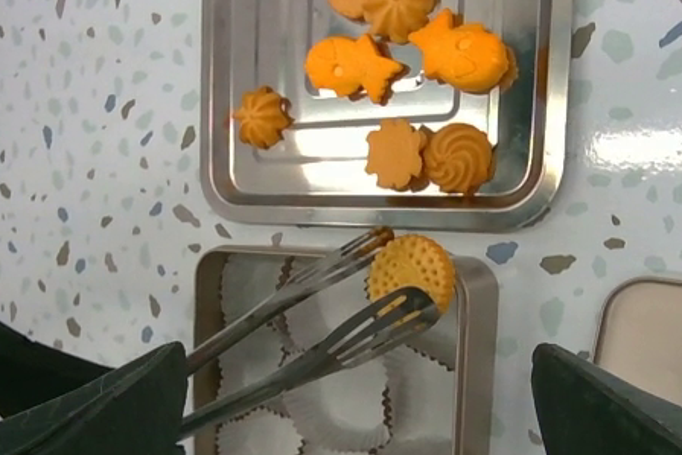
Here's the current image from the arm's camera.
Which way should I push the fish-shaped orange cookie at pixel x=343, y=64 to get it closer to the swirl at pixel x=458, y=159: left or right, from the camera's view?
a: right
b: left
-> a
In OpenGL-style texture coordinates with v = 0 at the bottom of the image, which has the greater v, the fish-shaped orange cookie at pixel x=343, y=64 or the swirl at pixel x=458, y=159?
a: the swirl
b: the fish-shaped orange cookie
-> b
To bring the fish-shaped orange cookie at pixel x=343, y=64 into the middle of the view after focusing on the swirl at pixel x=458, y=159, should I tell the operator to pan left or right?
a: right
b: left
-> b
